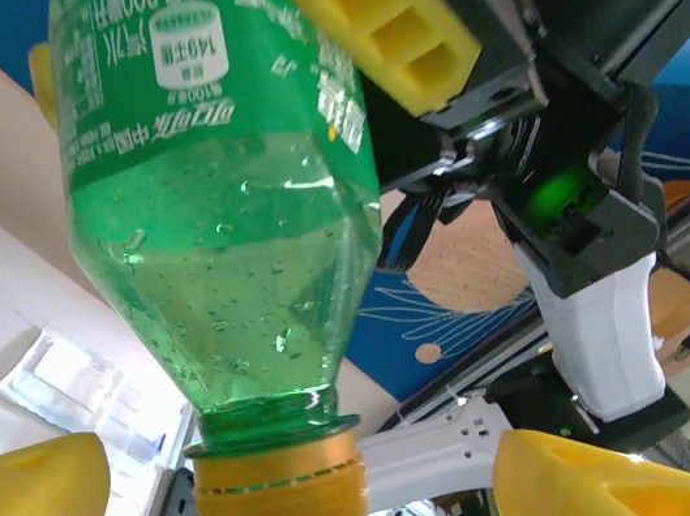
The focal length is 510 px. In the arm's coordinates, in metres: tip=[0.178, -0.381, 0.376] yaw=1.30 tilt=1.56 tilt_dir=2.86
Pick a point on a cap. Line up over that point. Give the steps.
Cap: at (281, 493)
Spot straight below the gripper: (300, 458)
Gap right in the image ≈ -0.007 m
Gap up in the image ≈ -0.013 m
Image right, in the arm's axes = (cos(yaw), sin(yaw)) = (cos(1.30), sin(1.30)) = (0.267, 0.964)
Image up, in the arm's axes = (-sin(yaw), cos(yaw)) = (-0.964, 0.267)
Move = gap right × image right + gap up × image up = -0.007 × (0.267, 0.964) + (-0.013) × (-0.964, 0.267) = (0.011, -0.010) m
Target = tip + move = (0.178, -0.381) + (0.011, -0.010) = (0.189, -0.391) m
Distance to move = √(0.011² + (-0.010)²) = 0.015 m
Lined up before moving (within 0.02 m)? 0.015 < 0.02, so yes
